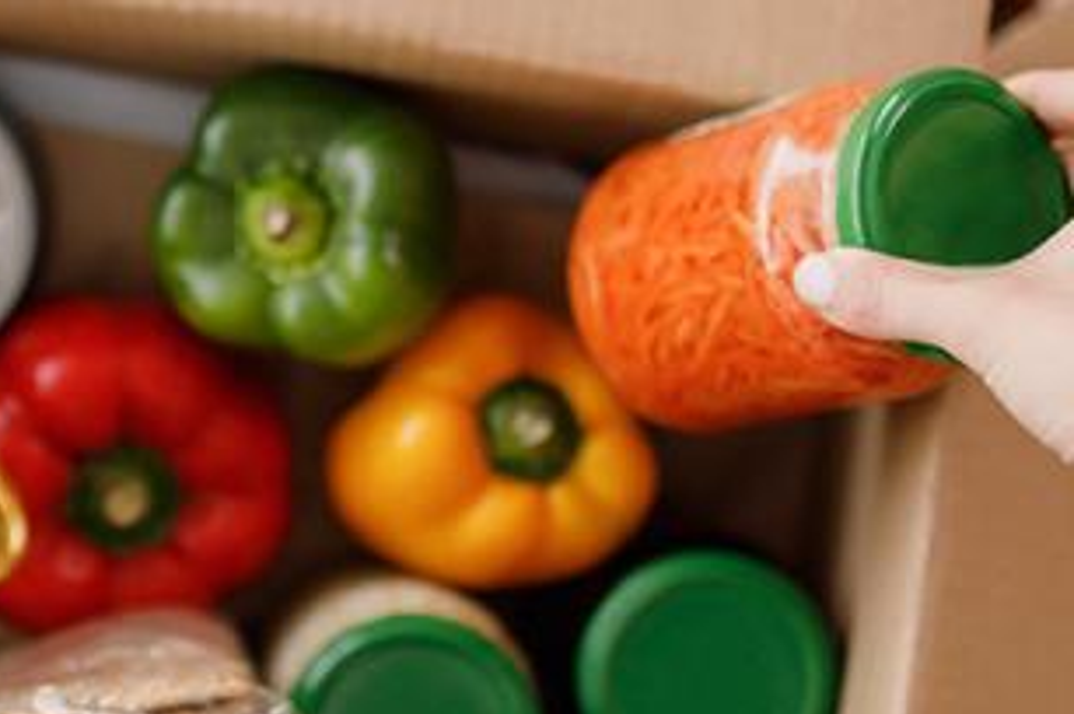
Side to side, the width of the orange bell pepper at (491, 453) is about 3 inches.
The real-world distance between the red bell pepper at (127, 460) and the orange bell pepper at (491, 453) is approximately 4 inches.
